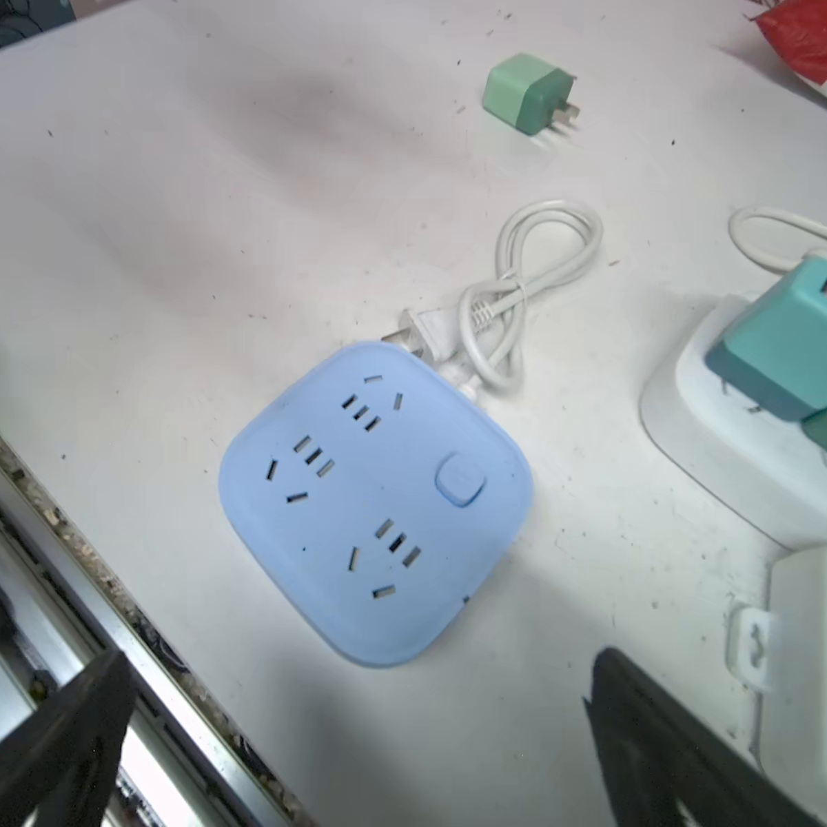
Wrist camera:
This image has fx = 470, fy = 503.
Question: Is the teal cube-shaped plastic plug located at (825,331) farther from the camera than the green plug located at (526,93), or is it the other way around? Answer in a sentence.
Answer: From the camera's viewpoint, the farther of the teal cube-shaped plastic plug located at (825,331) and the green plug located at (526,93) is the green plug.

Question: Tell me how far it is between the green plug located at (526,93) and the teal cube-shaped plastic plug located at (825,331). (Unit: centimeters) Answer in a sentence.
Answer: The green plug located at (526,93) and the teal cube-shaped plastic plug located at (825,331) are 23.5 centimetres apart.

Question: Along its longest axis, how long is the green plug located at (526,93) (centimeters)? Answer in a sentence.
Answer: Measured end to end, the green plug located at (526,93) is approximately 6.5 centimetres.

